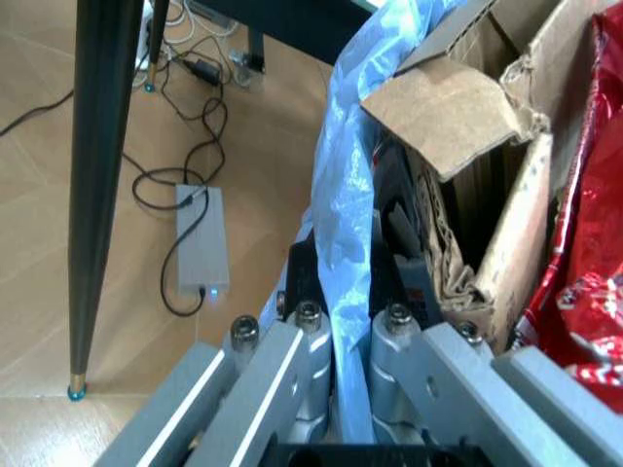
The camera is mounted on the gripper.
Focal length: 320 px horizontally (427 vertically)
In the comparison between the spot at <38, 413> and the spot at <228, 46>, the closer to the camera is the spot at <38, 413>.
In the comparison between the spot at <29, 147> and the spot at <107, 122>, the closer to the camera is the spot at <107, 122>.
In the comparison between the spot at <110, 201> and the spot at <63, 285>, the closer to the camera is the spot at <110, 201>.
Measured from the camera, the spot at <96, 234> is 41 cm away.
